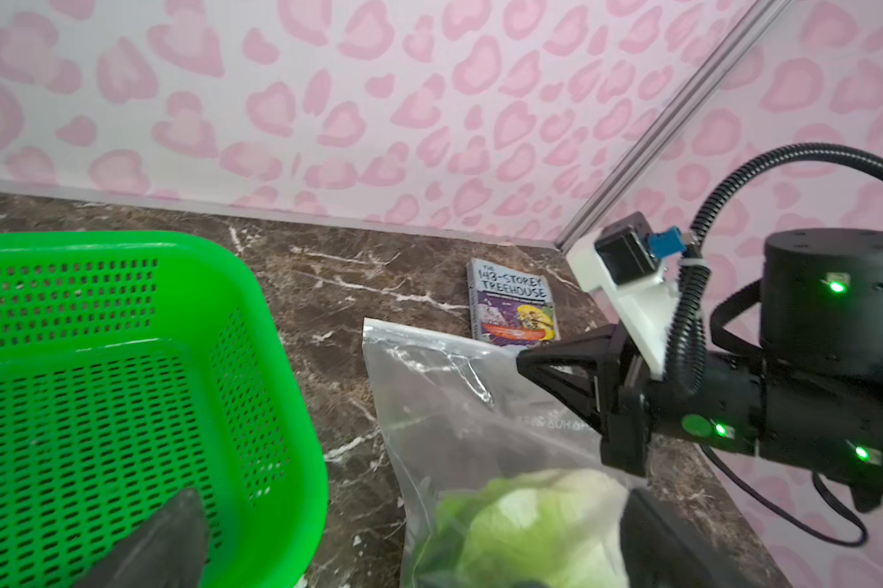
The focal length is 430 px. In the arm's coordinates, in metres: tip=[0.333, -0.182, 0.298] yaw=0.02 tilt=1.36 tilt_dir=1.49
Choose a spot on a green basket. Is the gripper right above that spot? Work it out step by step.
Green basket: at (41, 380)
Where the gripper would land: below the image
Offset right in the image ≈ -0.174 m
Offset up in the image ≈ 0.164 m
Image right, in the arm's axes = (cos(yaw), sin(yaw)) = (cos(0.02), sin(0.02)) = (1.000, 0.020)
Image up, in the arm's axes = (-sin(yaw), cos(yaw)) = (-0.020, 1.000)
Move = offset right × image right + offset up × image up = -0.174 × (1.000, 0.020) + 0.164 × (-0.020, 1.000) = (-0.177, 0.161) m
Target = tip + move = (0.333, -0.182) + (-0.177, 0.161) = (0.156, -0.021) m
Distance to move = √((-0.177)² + 0.161²) = 0.239 m
Lined up (within 0.02 m)? 0.239 ≥ 0.02, so no
